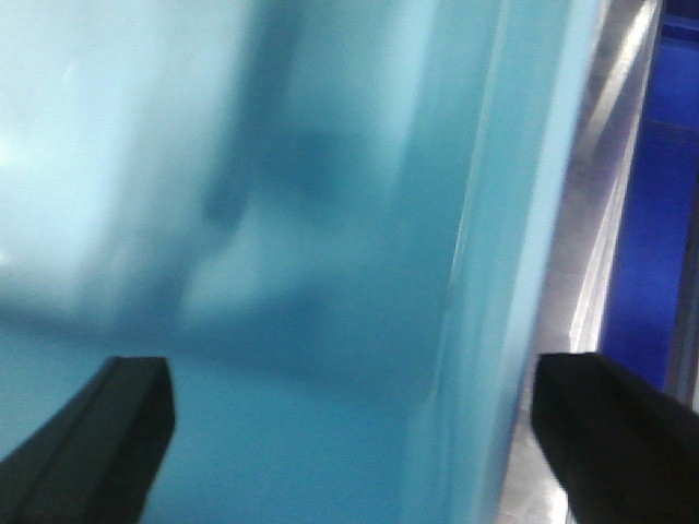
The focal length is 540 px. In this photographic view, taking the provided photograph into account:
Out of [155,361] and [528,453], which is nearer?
[155,361]

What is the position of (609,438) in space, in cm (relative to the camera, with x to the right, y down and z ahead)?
(4.1, 3.1, 8.6)

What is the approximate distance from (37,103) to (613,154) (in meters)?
0.232

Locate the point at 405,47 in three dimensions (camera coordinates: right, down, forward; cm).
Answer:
(2.2, -7.6, 20.9)

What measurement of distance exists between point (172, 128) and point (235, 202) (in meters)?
0.038

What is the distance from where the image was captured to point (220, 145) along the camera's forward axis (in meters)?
0.209

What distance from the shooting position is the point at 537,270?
0.371ft

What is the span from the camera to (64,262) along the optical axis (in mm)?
207

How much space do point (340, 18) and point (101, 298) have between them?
5.54 inches

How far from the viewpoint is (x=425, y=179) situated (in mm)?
205

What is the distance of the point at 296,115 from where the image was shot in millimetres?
209

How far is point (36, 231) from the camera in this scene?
0.207m

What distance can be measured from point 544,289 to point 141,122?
0.550ft

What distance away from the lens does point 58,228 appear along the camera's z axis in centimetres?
20.8

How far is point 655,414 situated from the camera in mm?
86

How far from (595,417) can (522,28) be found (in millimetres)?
123

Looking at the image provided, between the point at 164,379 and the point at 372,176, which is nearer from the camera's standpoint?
the point at 164,379

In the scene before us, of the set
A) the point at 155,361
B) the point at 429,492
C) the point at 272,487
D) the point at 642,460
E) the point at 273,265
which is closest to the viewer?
the point at 642,460

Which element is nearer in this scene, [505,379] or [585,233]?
[505,379]

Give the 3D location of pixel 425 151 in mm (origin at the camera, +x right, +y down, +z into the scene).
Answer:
(29, -35, 205)

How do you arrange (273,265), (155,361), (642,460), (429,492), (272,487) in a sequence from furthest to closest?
(273,265)
(272,487)
(429,492)
(155,361)
(642,460)

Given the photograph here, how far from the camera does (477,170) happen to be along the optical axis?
0.202 metres

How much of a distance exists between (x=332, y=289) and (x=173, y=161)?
79 millimetres
